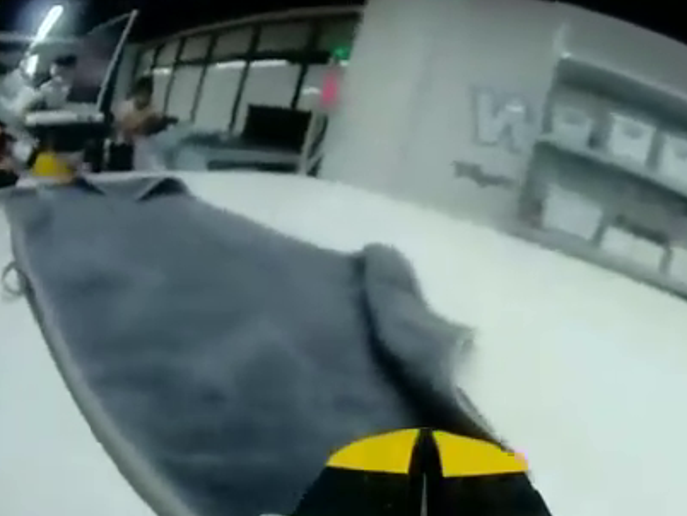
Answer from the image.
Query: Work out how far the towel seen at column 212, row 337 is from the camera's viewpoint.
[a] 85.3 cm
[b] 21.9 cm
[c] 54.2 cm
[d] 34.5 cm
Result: b
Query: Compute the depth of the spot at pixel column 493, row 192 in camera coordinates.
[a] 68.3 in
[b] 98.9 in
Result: b
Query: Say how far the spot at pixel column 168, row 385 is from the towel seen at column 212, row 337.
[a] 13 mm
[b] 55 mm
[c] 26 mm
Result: b
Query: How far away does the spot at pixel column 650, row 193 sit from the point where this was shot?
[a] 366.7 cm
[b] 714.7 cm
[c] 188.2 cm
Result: c
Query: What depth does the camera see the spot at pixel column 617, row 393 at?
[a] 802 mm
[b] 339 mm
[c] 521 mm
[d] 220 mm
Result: d
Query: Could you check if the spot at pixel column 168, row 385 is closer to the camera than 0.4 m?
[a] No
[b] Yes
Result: b
